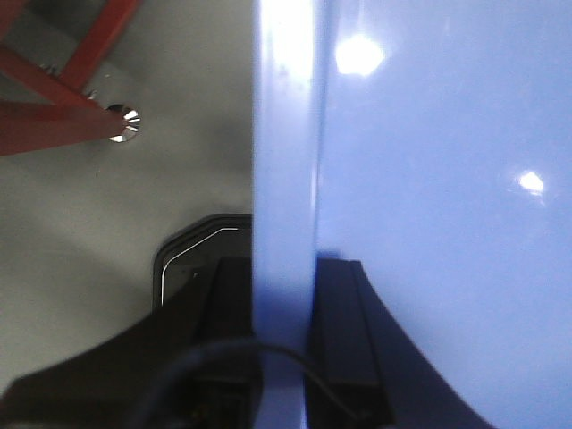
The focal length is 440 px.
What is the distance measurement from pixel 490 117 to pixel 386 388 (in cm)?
8.9

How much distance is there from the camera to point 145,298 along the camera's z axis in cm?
103.2

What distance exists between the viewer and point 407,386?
0.235 feet

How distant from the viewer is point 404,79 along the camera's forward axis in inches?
4.84

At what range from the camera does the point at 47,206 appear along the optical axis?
1.045 metres

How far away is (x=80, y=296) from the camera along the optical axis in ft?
3.235

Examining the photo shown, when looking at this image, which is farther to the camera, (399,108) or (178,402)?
(399,108)

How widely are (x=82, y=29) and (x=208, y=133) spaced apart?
0.348 meters

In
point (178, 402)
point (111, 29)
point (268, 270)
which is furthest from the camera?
point (111, 29)

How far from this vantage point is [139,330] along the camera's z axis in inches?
3.22

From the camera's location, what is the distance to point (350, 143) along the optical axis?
0.415 ft

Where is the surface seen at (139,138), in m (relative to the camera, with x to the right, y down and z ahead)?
(-0.305, -0.126, 0.995)

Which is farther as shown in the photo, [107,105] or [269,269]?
[107,105]

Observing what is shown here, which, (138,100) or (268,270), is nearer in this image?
(268,270)

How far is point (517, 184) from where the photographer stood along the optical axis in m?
0.134

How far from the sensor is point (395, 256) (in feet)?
0.452

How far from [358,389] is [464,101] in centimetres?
8.9

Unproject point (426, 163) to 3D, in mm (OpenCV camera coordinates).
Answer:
(44, -9, 130)

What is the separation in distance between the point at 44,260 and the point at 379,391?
115.5 cm

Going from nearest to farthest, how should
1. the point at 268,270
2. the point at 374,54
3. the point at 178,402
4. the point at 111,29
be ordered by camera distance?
the point at 178,402 < the point at 268,270 < the point at 374,54 < the point at 111,29

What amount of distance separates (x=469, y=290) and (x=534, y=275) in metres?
0.021

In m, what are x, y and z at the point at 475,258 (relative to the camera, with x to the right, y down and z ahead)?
(0.064, 0.021, 0.141)

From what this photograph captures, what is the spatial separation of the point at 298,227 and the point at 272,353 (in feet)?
0.096
